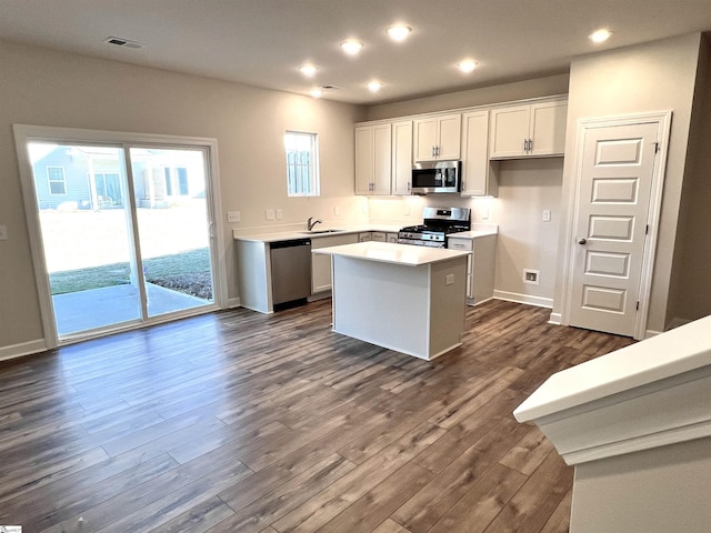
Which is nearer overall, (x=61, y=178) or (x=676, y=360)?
(x=676, y=360)

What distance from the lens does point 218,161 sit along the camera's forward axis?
16.9 feet

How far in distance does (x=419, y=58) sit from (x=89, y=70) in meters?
3.20

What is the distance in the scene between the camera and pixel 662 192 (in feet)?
12.8

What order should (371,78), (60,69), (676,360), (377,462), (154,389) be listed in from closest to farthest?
(676,360)
(377,462)
(154,389)
(60,69)
(371,78)

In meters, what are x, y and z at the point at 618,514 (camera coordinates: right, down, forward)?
(0.40, 0.38, 0.65)

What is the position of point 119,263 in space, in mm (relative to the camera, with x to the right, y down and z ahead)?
(-2547, -30, 4637)

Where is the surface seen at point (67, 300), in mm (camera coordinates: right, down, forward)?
(-2919, 343, 4352)

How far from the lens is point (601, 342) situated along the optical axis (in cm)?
416

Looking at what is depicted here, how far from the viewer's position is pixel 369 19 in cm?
327

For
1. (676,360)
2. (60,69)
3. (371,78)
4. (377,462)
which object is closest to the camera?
(676,360)

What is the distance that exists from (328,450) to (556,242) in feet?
12.9

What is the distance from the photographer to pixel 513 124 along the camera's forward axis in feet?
16.5

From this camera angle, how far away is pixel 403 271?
378cm

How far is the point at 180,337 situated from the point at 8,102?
2567 millimetres

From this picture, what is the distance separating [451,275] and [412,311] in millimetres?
480

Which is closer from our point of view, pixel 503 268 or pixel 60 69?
pixel 60 69

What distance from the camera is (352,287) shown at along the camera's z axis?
4.25 m

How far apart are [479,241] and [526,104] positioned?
1647mm

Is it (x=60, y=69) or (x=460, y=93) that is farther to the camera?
(x=460, y=93)

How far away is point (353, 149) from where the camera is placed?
22.3ft

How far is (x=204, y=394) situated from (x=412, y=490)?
5.73 feet

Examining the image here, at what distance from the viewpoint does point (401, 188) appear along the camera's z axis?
6.30m
